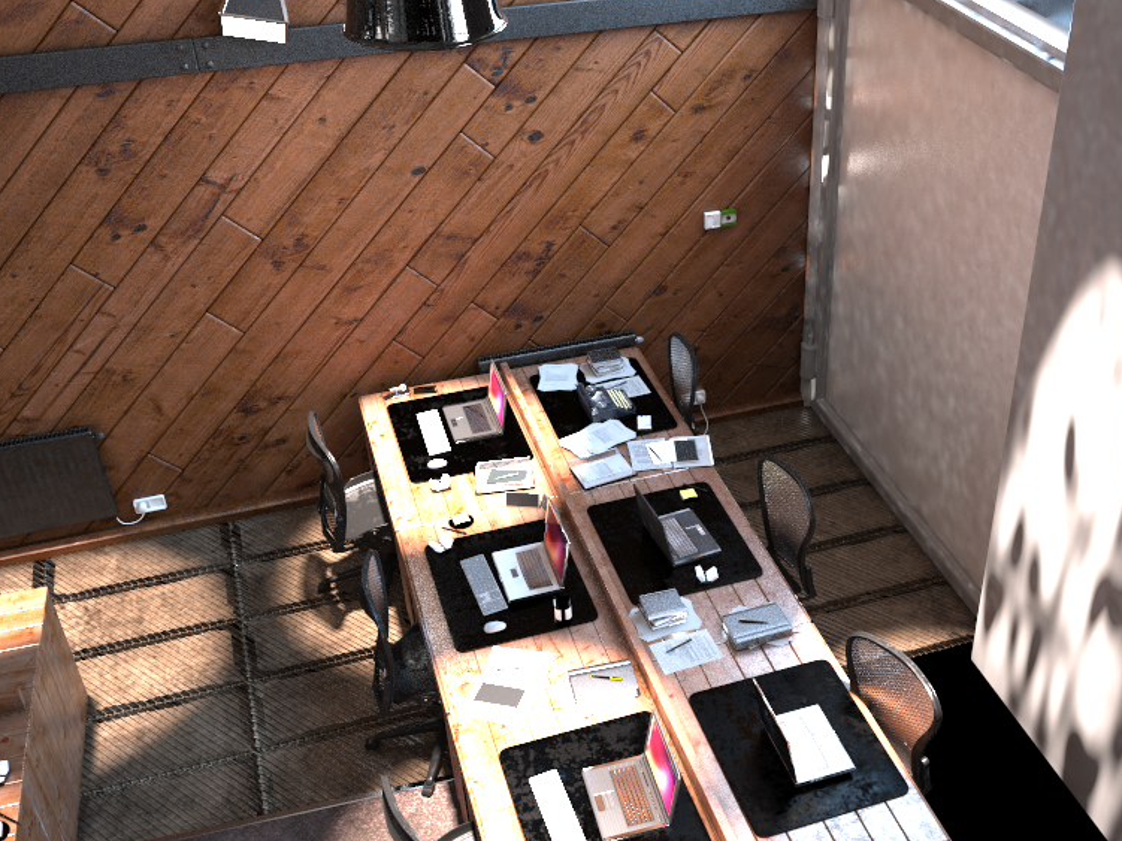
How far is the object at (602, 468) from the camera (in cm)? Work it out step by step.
Edges: (576, 478), (627, 461)
Physical span ≈ 29.4 cm
Apparent span = √((627 - 576)² + (478 - 461)²) = 54 px
Focal length ≈ 1320 px
Depth = focal length · physical span / apparent span = 1320 · 29.4 / 54 = 718.7 cm
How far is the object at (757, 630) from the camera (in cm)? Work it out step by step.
Edges: (725, 636), (787, 615)
Physical span ≈ 30.8 cm
Apparent span = √((787 - 725)² + (636 - 615)²) = 65 px
Depth = focal length · physical span / apparent span = 1320 · 30.8 / 65 = 625.5 cm
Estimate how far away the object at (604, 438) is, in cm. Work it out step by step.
Edges: (573, 451), (626, 426)
Physical span ≈ 33.5 cm
Apparent span = √((626 - 573)² + (451 - 426)²) = 59 px
Depth = focal length · physical span / apparent span = 1320 · 33.5 / 59 = 749.5 cm
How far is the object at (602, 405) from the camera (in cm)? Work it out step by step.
Edges: (581, 406), (635, 406)
Physical span ≈ 31.6 cm
Apparent span = 635 - 581 = 54 px
Depth = focal length · physical span / apparent span = 1320 · 31.6 / 54 = 772.4 cm
